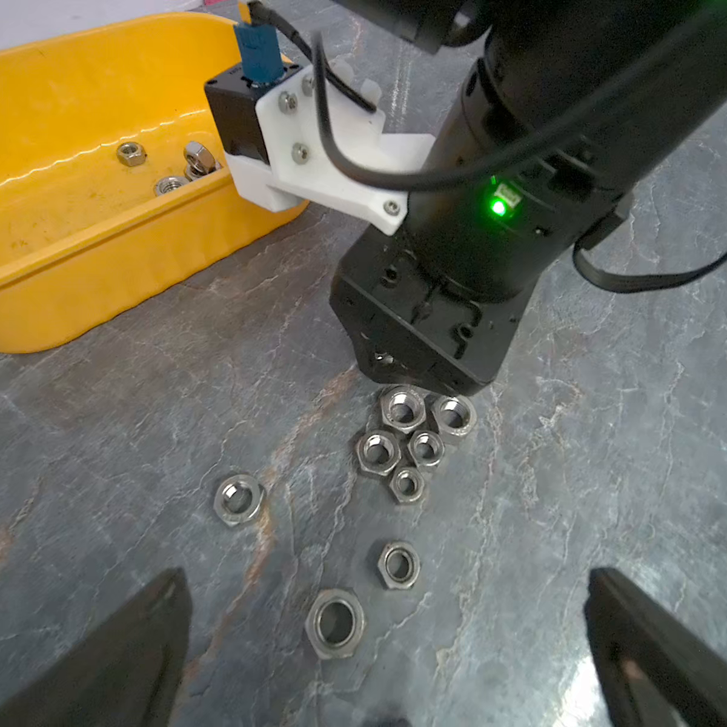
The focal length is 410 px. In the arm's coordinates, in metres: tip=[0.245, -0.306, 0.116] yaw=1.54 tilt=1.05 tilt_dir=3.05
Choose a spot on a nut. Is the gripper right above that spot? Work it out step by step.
Nut: at (335, 622)
Where the gripper would land: (357, 614)
Gap right in the image ≈ -0.009 m
Gap up in the image ≈ -0.003 m
Image right, in the arm's axes = (cos(yaw), sin(yaw)) = (cos(1.54), sin(1.54)) = (0.031, 1.000)
Image up, in the arm's axes = (-sin(yaw), cos(yaw)) = (-1.000, 0.031)
Move = gap right × image right + gap up × image up = -0.009 × (0.031, 1.000) + (-0.003) × (-1.000, 0.031) = (0.003, -0.009) m
New position = tip + move = (0.245, -0.306) + (0.003, -0.009) = (0.248, -0.315) m
Distance to move = √(0.003² + (-0.009)²) = 0.009 m
Lined up (within 0.02 m)? 0.009 < 0.02, so yes
